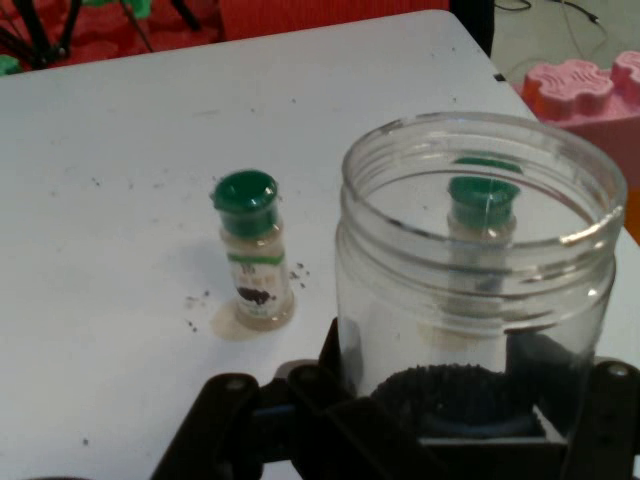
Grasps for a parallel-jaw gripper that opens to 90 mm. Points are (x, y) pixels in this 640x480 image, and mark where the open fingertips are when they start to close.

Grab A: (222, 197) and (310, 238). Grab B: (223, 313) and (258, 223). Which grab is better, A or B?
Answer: A

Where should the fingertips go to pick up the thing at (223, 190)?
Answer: [[216, 247], [284, 202]]

